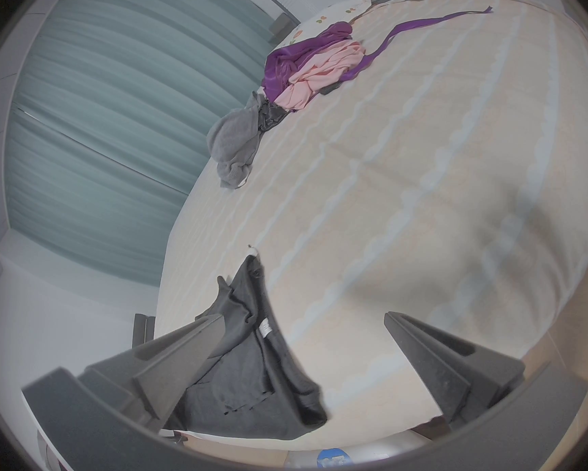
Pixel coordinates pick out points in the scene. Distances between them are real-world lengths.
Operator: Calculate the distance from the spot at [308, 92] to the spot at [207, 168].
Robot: It's about 0.930 metres.
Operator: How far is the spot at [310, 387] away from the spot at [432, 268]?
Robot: That's roughly 0.149 metres.
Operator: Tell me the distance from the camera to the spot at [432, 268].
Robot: 0.106 metres from the camera.
